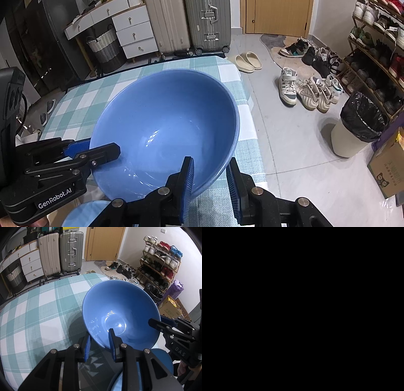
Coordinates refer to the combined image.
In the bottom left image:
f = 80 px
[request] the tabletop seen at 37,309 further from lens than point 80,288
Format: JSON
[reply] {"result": false}
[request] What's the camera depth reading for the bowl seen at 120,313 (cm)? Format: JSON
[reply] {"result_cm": 21.0}
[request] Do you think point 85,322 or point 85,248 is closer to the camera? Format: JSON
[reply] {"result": "point 85,322"}
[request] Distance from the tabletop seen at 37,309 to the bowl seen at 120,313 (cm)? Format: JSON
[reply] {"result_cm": 28.7}
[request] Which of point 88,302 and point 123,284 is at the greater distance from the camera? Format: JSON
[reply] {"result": "point 123,284"}
